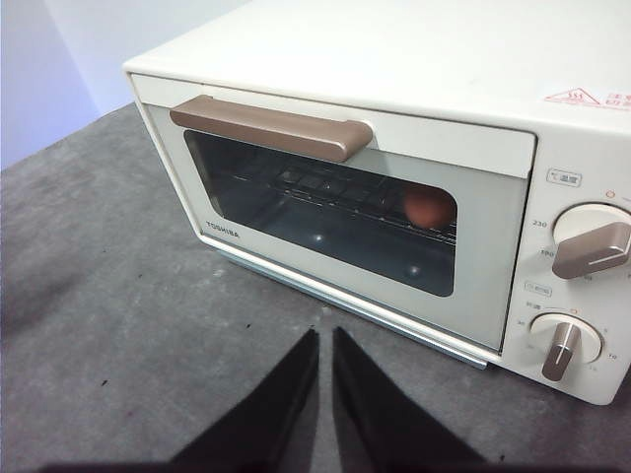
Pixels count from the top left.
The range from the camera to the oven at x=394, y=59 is 25.8 cm.
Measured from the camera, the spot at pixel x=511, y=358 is 28.4 cm away.
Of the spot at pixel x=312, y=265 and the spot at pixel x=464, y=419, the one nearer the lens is the spot at pixel x=464, y=419.
